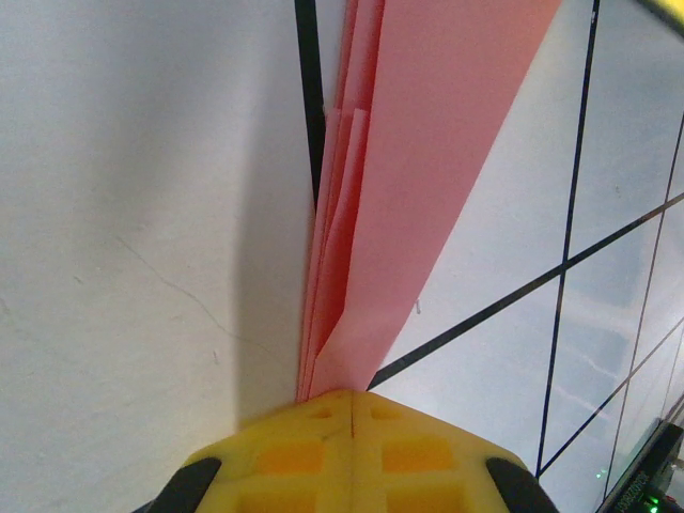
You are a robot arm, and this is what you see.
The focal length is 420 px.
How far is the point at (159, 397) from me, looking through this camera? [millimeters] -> Approximately 67 millimeters.
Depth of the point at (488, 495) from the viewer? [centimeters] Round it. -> Approximately 6 centimeters.
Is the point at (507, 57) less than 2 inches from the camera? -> No.
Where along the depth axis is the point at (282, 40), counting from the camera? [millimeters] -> Approximately 65 millimeters.
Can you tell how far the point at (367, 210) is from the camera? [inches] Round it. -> Approximately 3 inches.
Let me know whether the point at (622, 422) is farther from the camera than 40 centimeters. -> No.
